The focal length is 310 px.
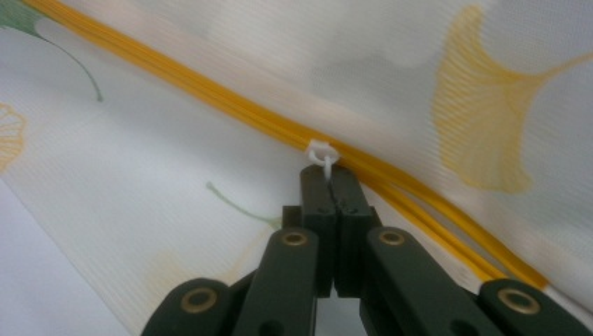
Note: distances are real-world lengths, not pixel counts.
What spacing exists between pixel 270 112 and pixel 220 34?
0.03 m

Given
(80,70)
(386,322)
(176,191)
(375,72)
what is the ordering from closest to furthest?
(386,322) < (375,72) < (176,191) < (80,70)

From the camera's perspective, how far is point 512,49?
0.260 feet

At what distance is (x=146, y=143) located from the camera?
13.3 centimetres

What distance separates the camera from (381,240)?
0.07 m

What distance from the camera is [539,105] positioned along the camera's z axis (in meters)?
0.08

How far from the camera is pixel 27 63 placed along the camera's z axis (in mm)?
153

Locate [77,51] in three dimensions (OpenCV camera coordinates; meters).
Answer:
(-0.107, -0.057, 0.148)

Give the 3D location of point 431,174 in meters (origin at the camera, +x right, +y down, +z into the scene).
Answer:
(0.043, 0.002, 0.096)

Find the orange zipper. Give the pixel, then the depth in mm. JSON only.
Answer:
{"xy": [211, 91], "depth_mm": 126}

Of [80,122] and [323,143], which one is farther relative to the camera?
[80,122]

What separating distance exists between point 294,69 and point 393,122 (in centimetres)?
3.6

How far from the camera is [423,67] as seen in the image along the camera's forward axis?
0.09 meters

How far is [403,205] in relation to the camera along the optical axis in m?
0.10

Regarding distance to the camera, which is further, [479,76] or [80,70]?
[80,70]

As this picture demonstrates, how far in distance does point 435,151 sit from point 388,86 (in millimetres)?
25

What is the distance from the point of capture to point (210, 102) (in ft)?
0.42

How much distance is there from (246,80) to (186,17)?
3.1 centimetres
